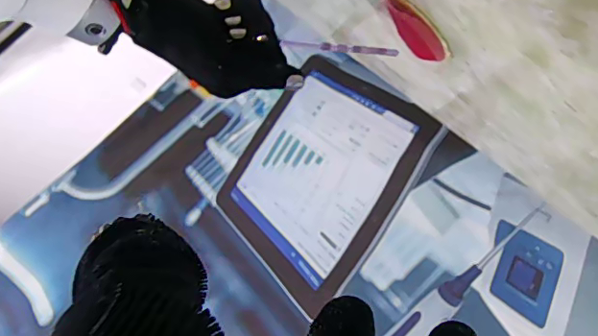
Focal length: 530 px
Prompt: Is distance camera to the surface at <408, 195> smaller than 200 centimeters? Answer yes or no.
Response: yes

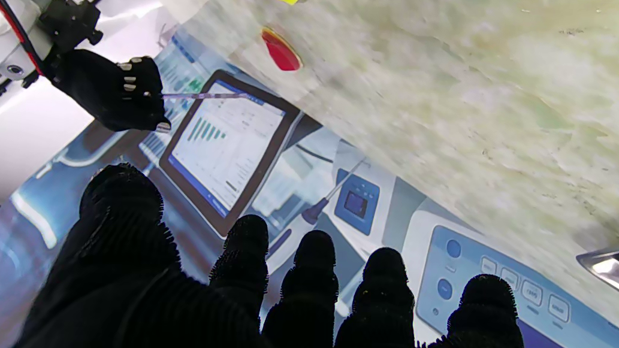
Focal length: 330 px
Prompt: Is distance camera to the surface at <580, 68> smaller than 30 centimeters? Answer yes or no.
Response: yes

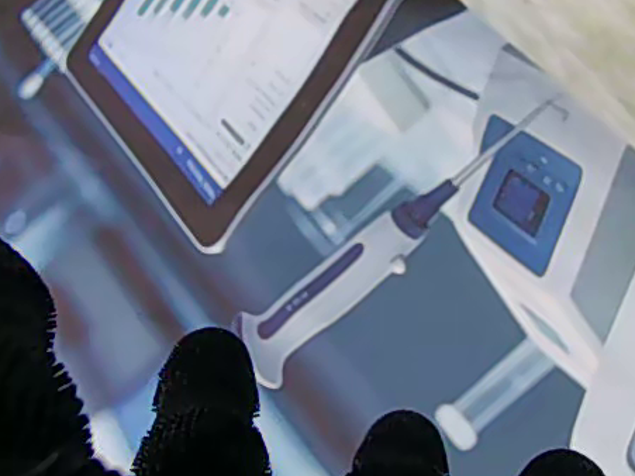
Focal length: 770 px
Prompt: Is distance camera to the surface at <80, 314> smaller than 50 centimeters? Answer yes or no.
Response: no

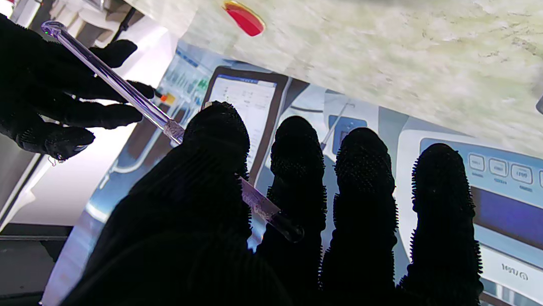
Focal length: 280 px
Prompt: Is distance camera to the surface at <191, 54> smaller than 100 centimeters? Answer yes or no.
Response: no

